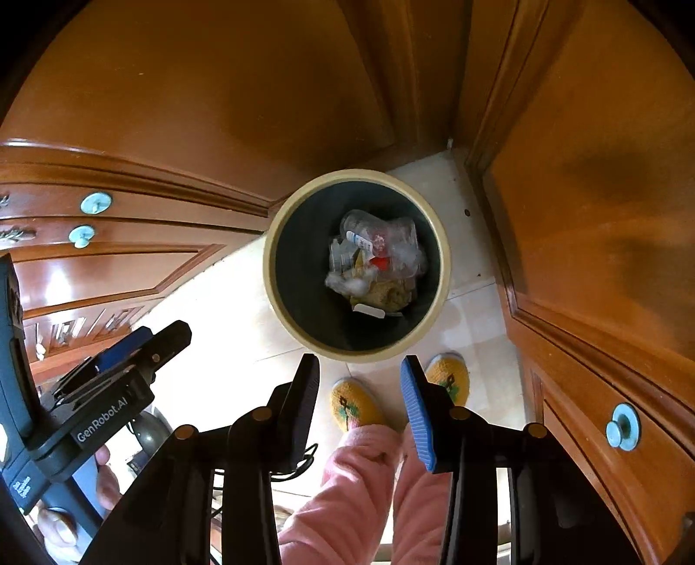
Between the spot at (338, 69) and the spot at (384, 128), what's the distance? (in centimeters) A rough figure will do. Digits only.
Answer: 13
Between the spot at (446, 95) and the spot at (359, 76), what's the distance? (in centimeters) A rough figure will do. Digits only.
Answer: 12
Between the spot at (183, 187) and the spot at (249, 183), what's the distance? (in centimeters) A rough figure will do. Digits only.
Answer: 9
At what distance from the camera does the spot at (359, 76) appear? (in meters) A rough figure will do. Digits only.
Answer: 0.17
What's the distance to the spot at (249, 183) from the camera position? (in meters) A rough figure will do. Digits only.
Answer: 0.29
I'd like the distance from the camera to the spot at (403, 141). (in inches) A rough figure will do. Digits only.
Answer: 13
